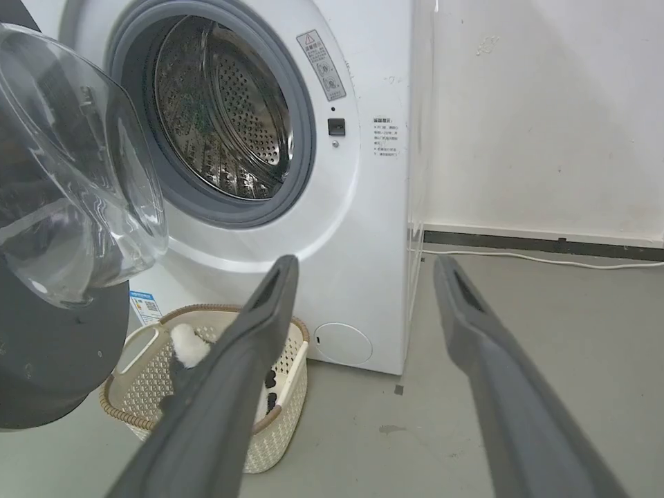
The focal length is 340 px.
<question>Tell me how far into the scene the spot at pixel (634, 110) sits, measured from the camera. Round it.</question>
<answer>72 centimetres.</answer>
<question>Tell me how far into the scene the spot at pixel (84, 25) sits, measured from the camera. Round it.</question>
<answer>48 centimetres.</answer>
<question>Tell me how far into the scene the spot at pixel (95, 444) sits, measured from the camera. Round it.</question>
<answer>61 centimetres.</answer>
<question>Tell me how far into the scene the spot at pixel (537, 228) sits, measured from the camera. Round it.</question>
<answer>93 centimetres.</answer>
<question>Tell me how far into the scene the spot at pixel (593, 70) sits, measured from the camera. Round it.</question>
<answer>70 centimetres.</answer>
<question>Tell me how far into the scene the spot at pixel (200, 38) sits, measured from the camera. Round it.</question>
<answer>57 centimetres.</answer>
